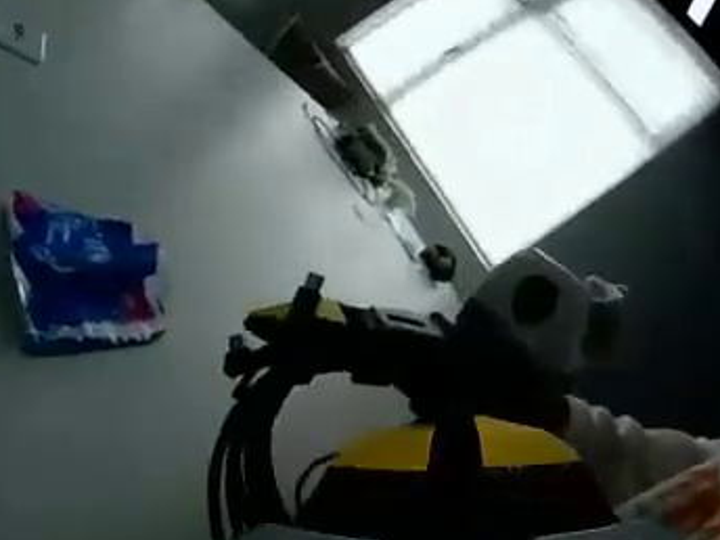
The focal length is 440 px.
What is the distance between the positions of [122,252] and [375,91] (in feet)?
8.057

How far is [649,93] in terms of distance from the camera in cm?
190.6

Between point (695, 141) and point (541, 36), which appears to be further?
point (541, 36)

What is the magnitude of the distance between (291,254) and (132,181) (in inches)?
11.52

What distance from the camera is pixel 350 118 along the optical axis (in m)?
2.478

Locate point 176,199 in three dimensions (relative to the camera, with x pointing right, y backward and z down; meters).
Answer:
(-0.205, -0.454, -0.071)

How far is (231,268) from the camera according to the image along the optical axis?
48.1 centimetres

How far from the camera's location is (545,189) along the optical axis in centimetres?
212.8

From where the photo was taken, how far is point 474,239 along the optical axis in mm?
2257

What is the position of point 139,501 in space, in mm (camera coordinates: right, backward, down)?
(-141, -218, 140)

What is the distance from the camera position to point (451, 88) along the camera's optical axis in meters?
2.349

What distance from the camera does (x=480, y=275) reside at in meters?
2.201

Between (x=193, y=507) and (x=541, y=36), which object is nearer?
(x=193, y=507)

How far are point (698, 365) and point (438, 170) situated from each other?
5.662ft

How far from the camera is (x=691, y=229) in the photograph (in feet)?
5.628

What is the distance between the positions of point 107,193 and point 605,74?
98.63 inches

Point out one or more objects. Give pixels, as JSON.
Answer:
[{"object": "white table", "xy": [26, 147]}, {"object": "black coiled cable", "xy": [262, 430]}]

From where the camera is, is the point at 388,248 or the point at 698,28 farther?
the point at 698,28
